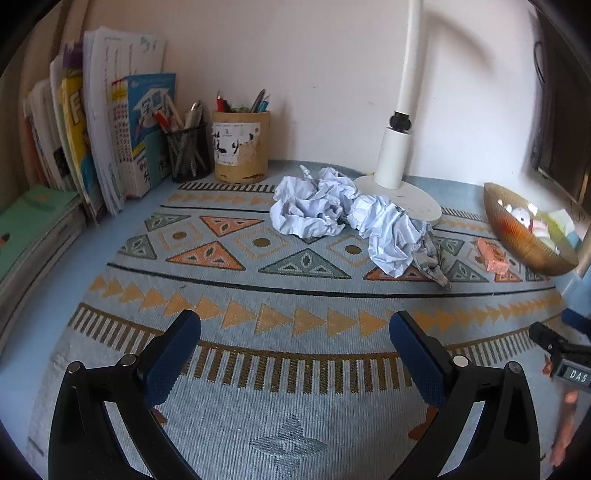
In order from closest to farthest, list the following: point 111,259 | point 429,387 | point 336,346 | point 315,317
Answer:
point 429,387 < point 336,346 < point 315,317 < point 111,259

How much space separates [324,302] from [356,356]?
0.180 ft

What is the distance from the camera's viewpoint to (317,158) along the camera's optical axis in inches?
16.31

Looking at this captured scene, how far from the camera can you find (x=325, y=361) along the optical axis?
0.473ft

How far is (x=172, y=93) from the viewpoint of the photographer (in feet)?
1.03

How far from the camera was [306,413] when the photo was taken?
0.11 metres

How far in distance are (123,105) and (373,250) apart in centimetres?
38.8

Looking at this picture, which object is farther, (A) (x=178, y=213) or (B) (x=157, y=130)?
(B) (x=157, y=130)

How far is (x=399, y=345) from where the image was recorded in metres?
0.09

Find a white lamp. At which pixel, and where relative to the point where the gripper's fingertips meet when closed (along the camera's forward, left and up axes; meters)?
(397,155), offset (0.187, -0.169, 0.182)

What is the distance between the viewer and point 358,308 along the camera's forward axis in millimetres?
183

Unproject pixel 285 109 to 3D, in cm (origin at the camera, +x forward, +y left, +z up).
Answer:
(36.0, 1.4, 24.9)

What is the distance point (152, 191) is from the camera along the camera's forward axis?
1.110ft

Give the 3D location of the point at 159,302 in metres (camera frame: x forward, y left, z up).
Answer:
(0.170, 0.118, -0.049)

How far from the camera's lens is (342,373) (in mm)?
137

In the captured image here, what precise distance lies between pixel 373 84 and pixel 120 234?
47.1 cm

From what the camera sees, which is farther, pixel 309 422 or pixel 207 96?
pixel 207 96

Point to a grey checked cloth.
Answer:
(430,255)

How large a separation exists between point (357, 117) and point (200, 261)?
1.171 ft
